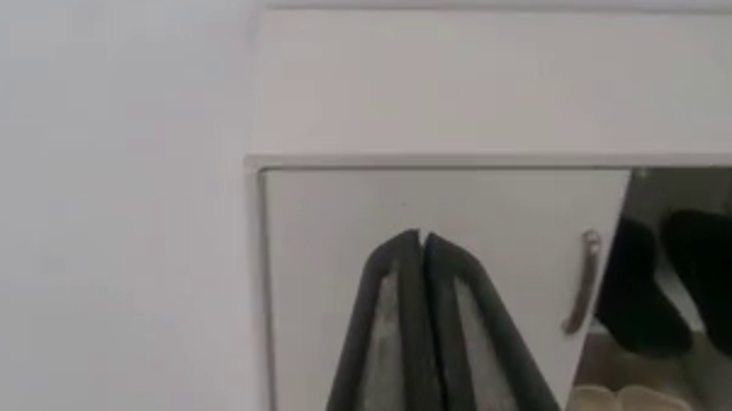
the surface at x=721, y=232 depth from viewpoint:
721 millimeters
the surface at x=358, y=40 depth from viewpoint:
601 millimeters
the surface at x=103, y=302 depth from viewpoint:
815 millimeters
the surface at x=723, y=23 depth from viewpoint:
679 millimeters
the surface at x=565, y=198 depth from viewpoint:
484 millimeters
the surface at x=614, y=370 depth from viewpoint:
835 millimeters
